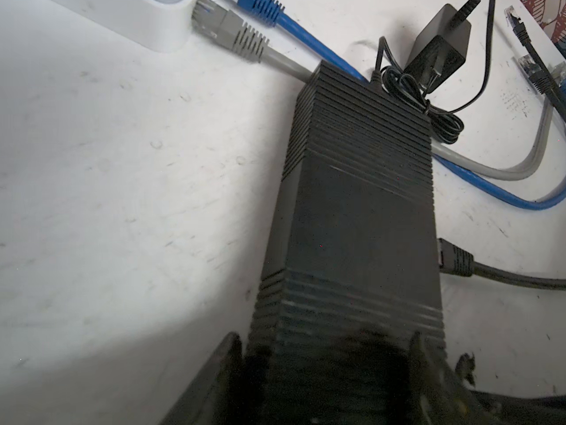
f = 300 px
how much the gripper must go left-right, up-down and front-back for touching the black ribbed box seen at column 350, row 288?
Go 0.9 centimeters right, 1.5 centimeters up and 0.9 centimeters forward.
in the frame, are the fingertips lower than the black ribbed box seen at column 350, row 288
Yes.
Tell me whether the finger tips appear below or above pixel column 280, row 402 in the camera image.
The finger tips appear above pixel column 280, row 402 in the camera image.
